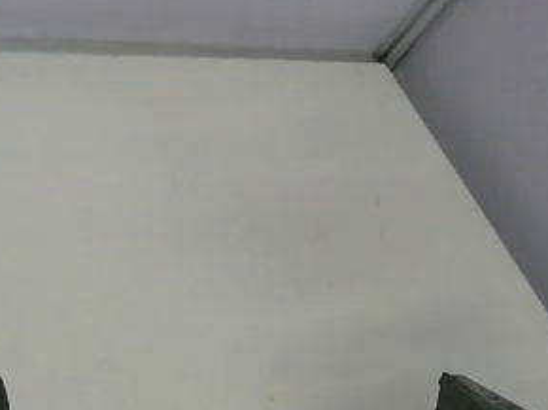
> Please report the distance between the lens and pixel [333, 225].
Around 75.3 centimeters.
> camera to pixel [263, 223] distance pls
Around 70.1 centimeters.
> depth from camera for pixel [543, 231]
Around 90.4 centimeters.
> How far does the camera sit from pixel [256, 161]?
Around 75.2 centimeters.
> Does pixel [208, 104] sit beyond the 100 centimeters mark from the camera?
No.
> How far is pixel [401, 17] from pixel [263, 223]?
Around 42.0 centimeters.
